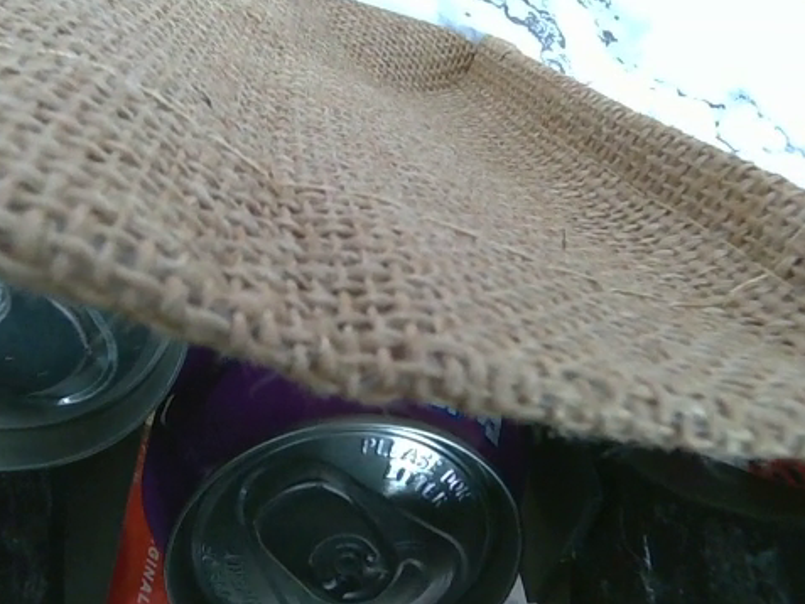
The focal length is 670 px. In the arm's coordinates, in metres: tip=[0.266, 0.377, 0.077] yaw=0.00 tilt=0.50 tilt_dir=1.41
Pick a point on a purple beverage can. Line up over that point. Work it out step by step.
Purple beverage can: at (343, 571)
Spot straight below the gripper: (315, 368)
Error right in the picture ≈ 0.000 m
Error up in the picture ≈ 0.001 m
Picture right, in the arm's axes = (cos(yaw), sin(yaw)) = (cos(0.00), sin(0.00)) = (1.000, 0.000)
Picture up, in the arm's axes = (-sin(yaw), cos(yaw)) = (0.000, 1.000)
Move = error right × picture right + error up × picture up = 0.000 × (1.000, 0.000) + 0.001 × (0.000, 1.000) = (0.000, 0.001) m
New position = tip + move = (0.266, 0.377) + (0.000, 0.001) = (0.266, 0.378) m
Distance to move = √(0.000² + 0.001²) = 0.001 m
Already lined up (within 0.02 m)? 0.001 < 0.02, so yes
